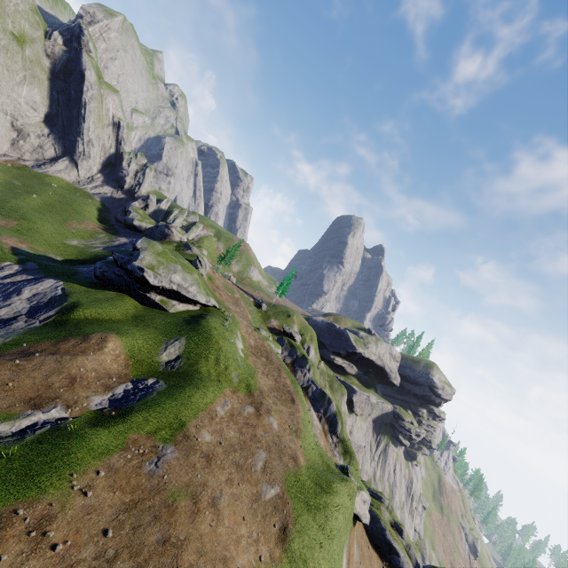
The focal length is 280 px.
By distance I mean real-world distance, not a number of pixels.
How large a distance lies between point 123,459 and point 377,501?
105 ft

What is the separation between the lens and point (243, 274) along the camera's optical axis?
78188 mm

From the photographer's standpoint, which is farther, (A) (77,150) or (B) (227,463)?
(A) (77,150)

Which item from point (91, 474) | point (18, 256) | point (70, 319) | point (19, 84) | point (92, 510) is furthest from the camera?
point (19, 84)

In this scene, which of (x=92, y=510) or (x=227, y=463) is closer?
(x=92, y=510)

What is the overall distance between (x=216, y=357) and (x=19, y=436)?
16734 mm

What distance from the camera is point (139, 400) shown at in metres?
21.8

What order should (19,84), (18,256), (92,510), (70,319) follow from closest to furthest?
(92,510), (70,319), (18,256), (19,84)

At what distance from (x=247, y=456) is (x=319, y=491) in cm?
663

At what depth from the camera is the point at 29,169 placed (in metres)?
61.3

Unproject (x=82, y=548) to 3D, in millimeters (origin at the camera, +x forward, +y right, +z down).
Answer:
(12289, -8737, 11463)

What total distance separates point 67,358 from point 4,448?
28.9ft

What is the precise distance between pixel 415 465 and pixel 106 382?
84.9 meters

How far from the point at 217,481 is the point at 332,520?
9758 millimetres

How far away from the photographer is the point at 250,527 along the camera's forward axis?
57.8ft

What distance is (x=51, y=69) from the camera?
6862 cm

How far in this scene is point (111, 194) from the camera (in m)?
70.3

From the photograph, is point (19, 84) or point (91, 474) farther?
point (19, 84)

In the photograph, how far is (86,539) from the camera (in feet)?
41.5

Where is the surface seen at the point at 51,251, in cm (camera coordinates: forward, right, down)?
(4462, -3647, -509)

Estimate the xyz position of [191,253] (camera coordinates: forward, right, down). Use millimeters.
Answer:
(55625, -18165, -5997)

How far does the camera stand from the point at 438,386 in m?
74.2

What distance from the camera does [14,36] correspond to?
200 feet
